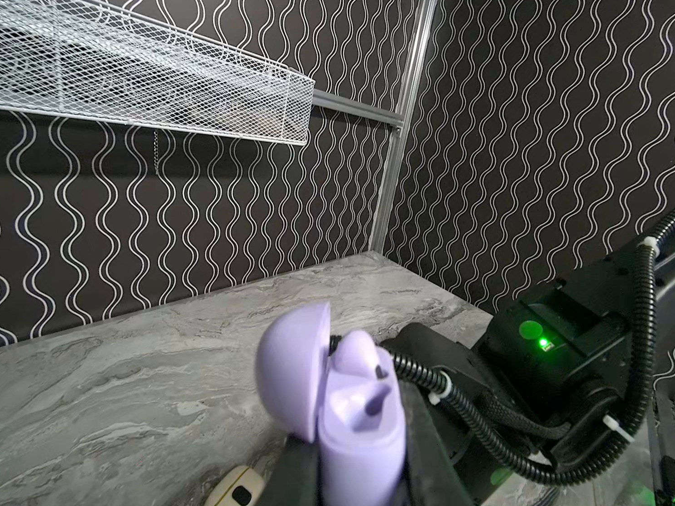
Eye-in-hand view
The spot at pixel (660, 145) appears at a camera distance of 50cm.
The beige case at (236, 493) appears at a camera distance of 32cm.
The lavender charging case at (363, 450) appears at a camera distance of 7cm.
The spot at pixel (518, 322) appears at a camera distance of 22cm.
The spot at pixel (437, 328) appears at a camera distance of 66cm.
The spot at pixel (433, 277) appears at a camera distance of 92cm.
